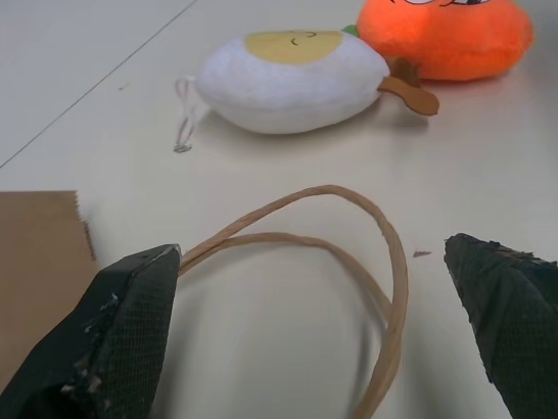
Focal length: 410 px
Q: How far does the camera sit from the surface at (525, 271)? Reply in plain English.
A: In camera coordinates, the surface at (525, 271) has a depth of 7 cm.
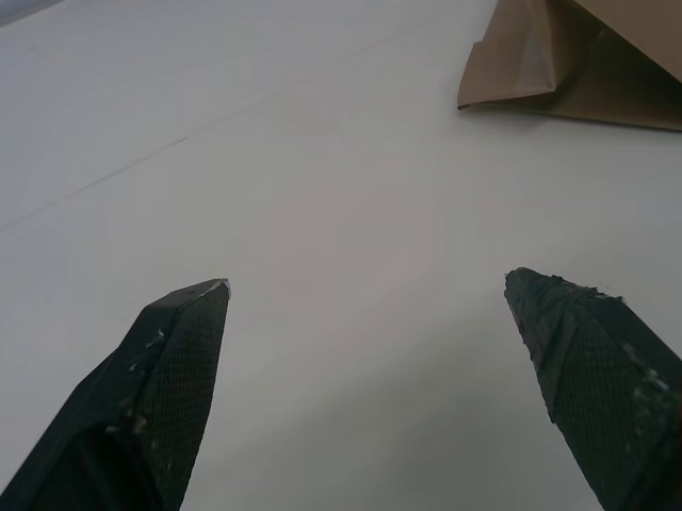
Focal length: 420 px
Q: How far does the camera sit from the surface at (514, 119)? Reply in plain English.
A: In camera coordinates, the surface at (514, 119) has a depth of 23 cm.
